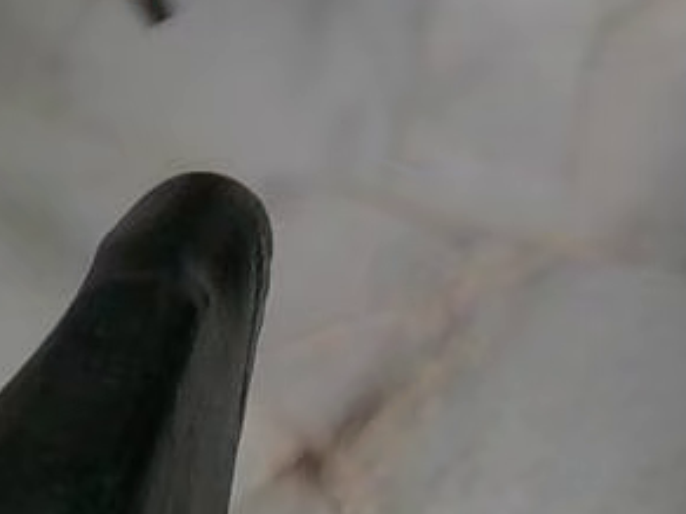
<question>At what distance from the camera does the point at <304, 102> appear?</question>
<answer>Estimated at 81.2 cm.</answer>
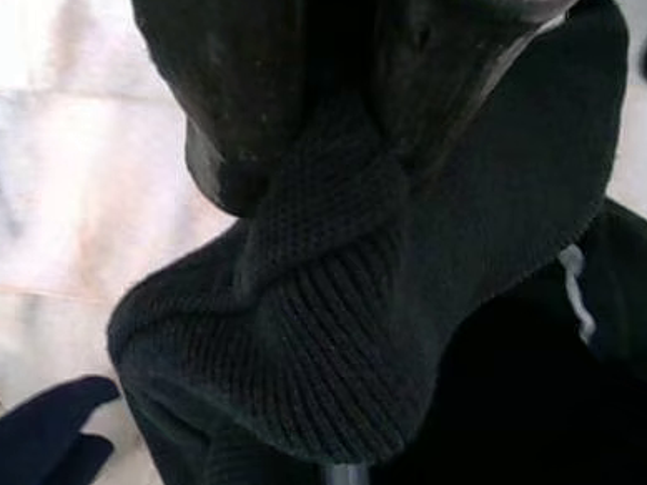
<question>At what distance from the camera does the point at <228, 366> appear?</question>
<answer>Estimated at 6.9 cm.</answer>
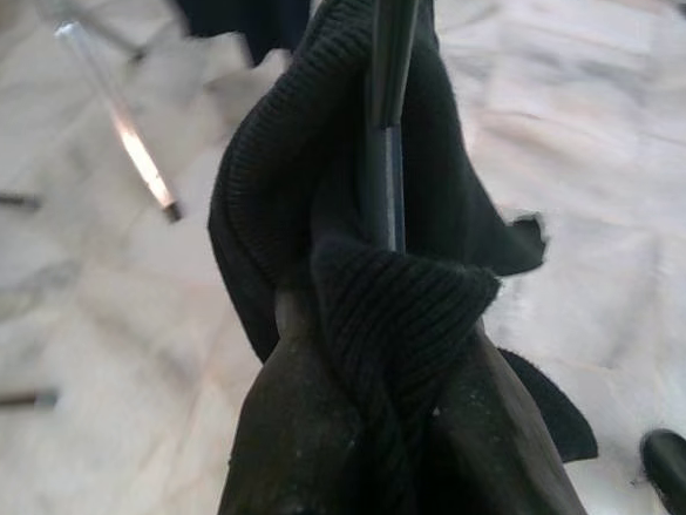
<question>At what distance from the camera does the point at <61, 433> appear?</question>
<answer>Estimated at 74.6 cm.</answer>
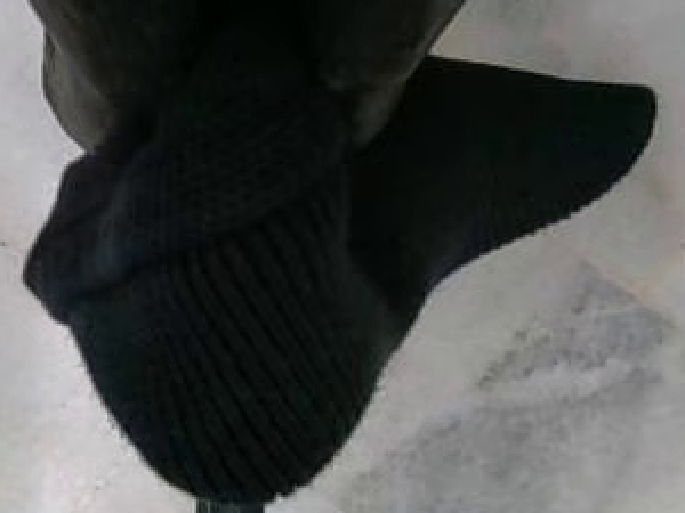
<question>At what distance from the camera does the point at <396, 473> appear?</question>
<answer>Estimated at 64.8 cm.</answer>
